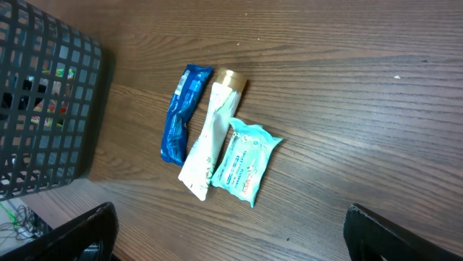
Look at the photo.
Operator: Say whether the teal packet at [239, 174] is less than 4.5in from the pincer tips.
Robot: nope
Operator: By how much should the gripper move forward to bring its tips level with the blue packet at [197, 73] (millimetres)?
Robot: 348mm
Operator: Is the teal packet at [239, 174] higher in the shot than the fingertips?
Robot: yep
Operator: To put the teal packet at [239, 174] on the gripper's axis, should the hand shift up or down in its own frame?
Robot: down
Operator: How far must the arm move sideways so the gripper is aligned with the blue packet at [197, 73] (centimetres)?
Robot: left: 6.0cm
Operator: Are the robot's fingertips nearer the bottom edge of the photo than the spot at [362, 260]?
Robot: nope
